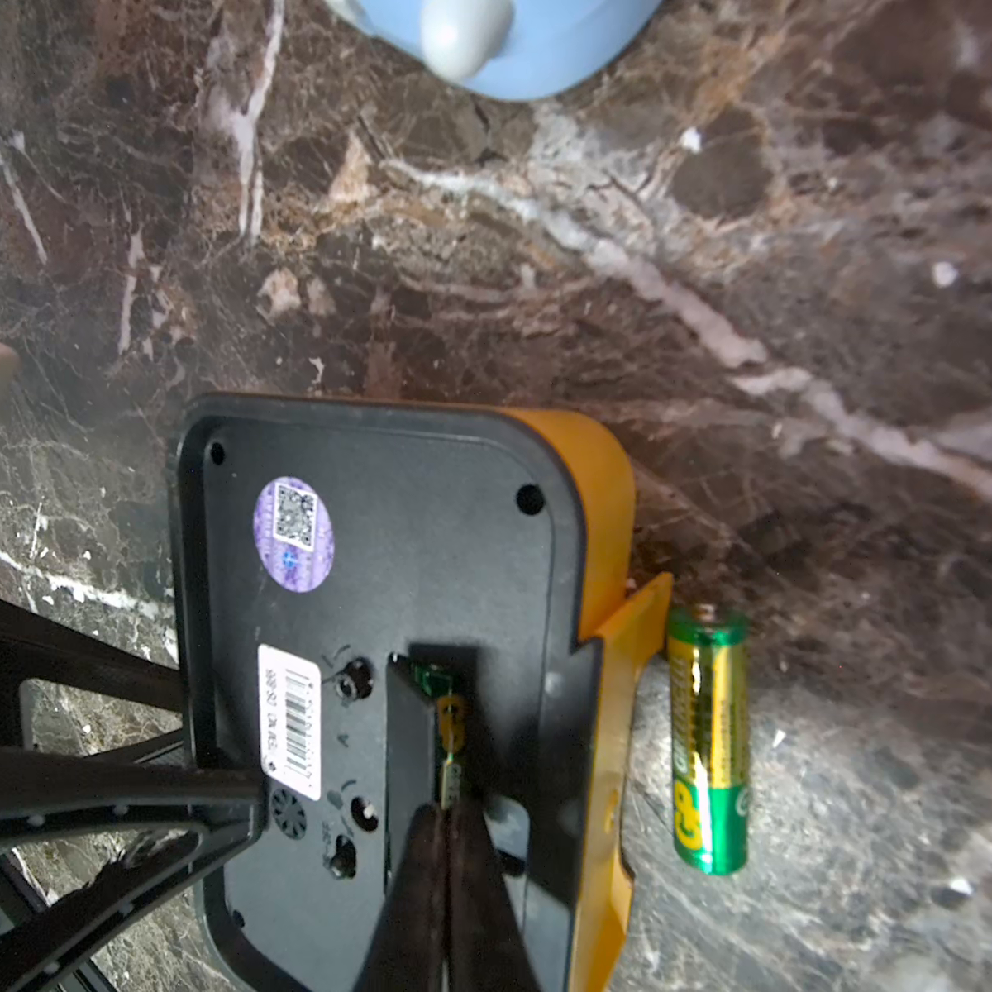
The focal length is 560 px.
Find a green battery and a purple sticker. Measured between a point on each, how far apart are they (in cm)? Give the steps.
Green battery: pixel (703, 628), depth ≈ 10.3 cm
Purple sticker: pixel (295, 542), depth ≈ 11.9 cm
Offset in the image plane ≈ 8.1 cm
Depth offset = 11.9 − 10.3 = 1.6 cm
Total distance = √(offset in the image plane² + depth offset²) = √(8.1² + 1.6²) = 8.3 cm
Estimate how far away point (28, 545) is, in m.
0.256
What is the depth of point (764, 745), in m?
0.112
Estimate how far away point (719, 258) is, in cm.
10.3
